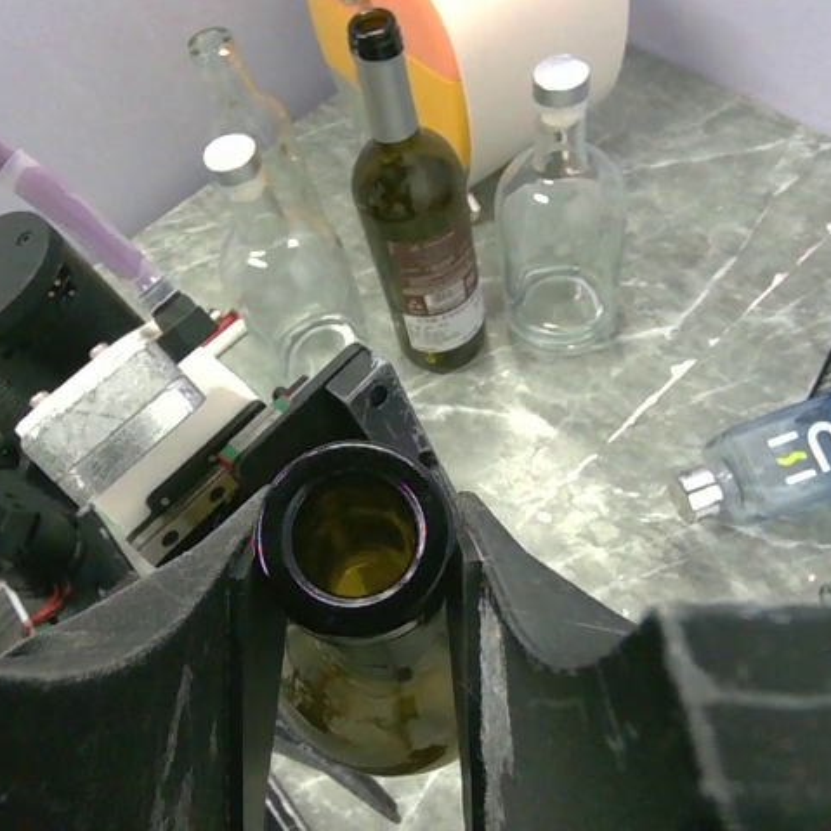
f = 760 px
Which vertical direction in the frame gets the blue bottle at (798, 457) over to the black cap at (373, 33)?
up
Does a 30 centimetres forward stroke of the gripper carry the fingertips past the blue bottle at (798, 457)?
yes
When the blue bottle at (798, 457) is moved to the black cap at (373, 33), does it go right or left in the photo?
left
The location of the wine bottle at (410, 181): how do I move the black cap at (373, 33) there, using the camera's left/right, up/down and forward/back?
right: 2.0 centimetres, down: 5.6 centimetres, forward: 7.2 centimetres
